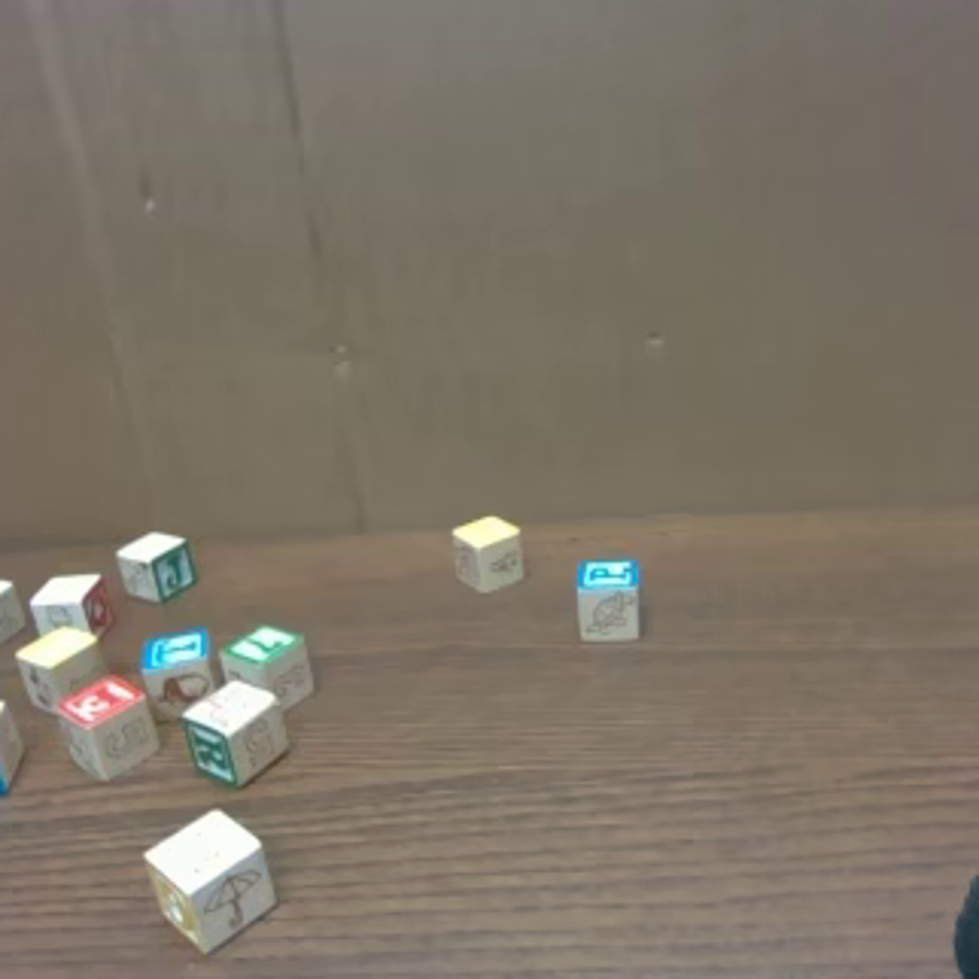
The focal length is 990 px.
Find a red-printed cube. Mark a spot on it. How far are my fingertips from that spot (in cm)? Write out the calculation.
Where the fingertips would meet: at (487, 906), depth ≈ 9.5 cm
Red-printed cube: at (107, 722), depth ≈ 42.7 cm
Ahead = object depth - fingertip depth = 42.7 - 9.5 = 33.2 cm
Right of the fingertips ≈ -16.5 cm
Down from the fingertips ≈ 4.3 cm
Total distance = √(ahead² + right² + down²) = √(33.2² + (-16.5)² + 4.3²) = 37.3 cm
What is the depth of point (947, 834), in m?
0.35
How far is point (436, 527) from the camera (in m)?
0.66
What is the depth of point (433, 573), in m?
0.59
